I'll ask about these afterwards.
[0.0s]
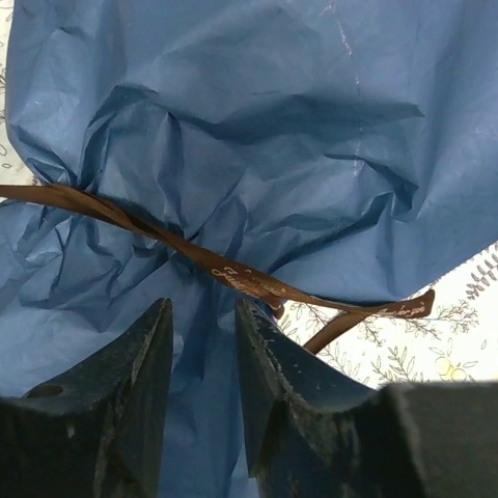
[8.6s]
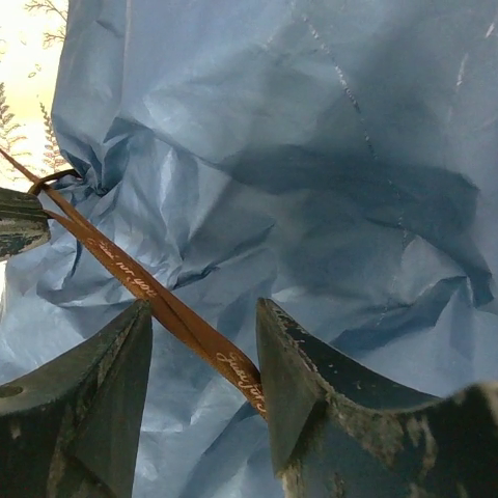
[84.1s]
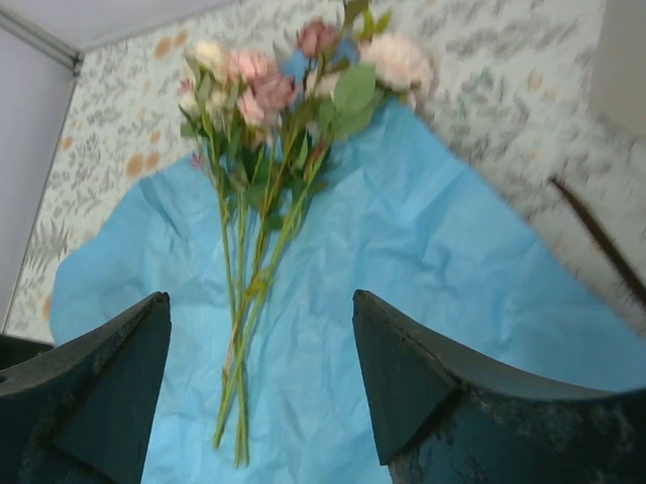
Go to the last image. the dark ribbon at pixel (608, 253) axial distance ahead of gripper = 11.4cm.
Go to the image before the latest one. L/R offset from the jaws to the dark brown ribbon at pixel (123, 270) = Left by 2.7cm.
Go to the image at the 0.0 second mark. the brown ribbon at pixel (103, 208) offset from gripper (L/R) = Left by 3.7cm.
